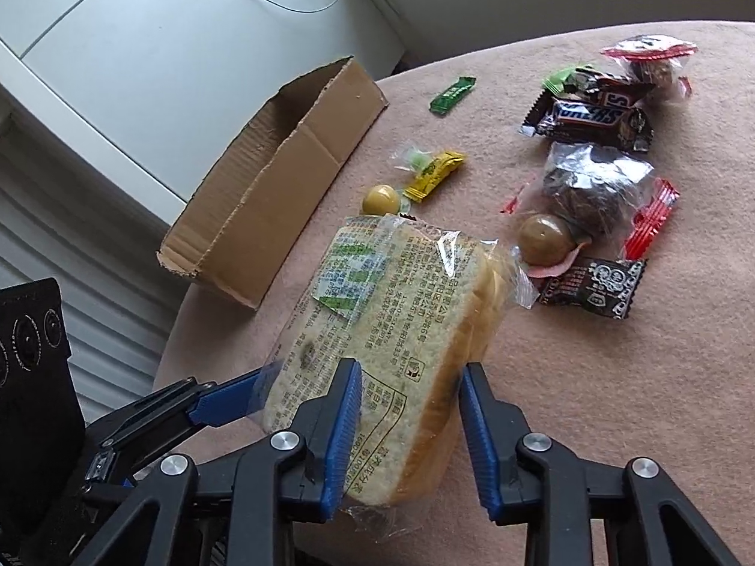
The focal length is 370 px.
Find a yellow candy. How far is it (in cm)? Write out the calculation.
Pixel: (444, 162)
Edge pixels: (410, 198), (456, 152)
Size in pixels = sqrt((456 - 410)^2 + (198 - 152)^2) = 65 px
True size: about 4.4 cm
Depth = focal length * true size / size in pixels = 370 * 4.4 / 65 = 25.0 cm
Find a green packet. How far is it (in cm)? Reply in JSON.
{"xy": [441, 105], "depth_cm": 28.7}
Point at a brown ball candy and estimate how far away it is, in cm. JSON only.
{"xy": [545, 241], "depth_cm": 15.8}
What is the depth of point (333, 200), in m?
0.30
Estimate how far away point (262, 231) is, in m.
0.27
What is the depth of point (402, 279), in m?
0.13
